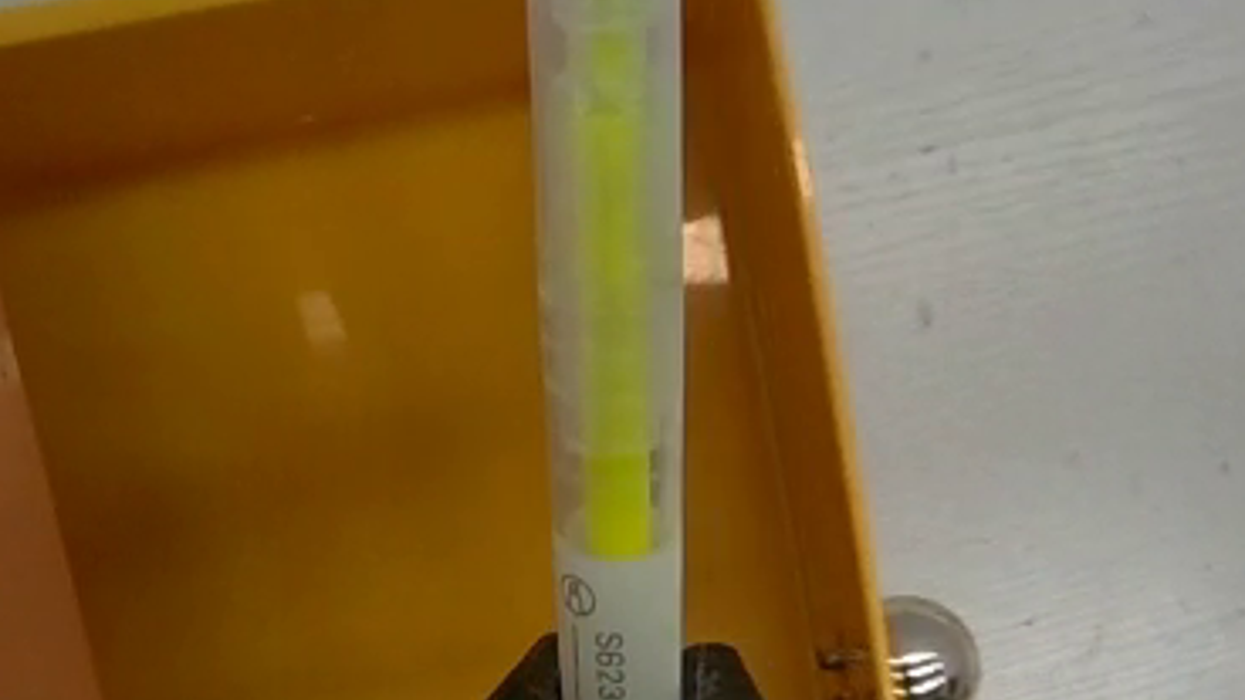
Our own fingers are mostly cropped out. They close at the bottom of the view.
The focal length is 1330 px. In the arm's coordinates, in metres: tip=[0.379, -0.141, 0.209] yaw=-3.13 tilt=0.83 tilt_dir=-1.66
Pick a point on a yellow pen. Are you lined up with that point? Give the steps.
Yellow pen: at (607, 268)
Where the gripper would land if lowered vertically: (640, 668)
Gap right in the image ≈ -0.005 m
Gap up in the image ≈ 0.039 m
Image right, in the arm's axes = (cos(yaw), sin(yaw)) = (cos(-3.13), sin(-3.13)) = (-1.000, -0.012)
Image up, in the arm's axes = (-sin(yaw), cos(yaw)) = (0.012, -1.000)
Move = gap right * image right + gap up * image up = -0.005 * (-1.000, -0.012) + 0.039 * (0.012, -1.000) = (0.005, -0.039) m
New position = tip + move = (0.379, -0.141) + (0.005, -0.039) = (0.384, -0.180) m
Length of the move = sqrt(0.005^2 + (-0.039)^2) = 0.039 m
Lined up (within 0.02 m)? 0.039 >= 0.02, so no
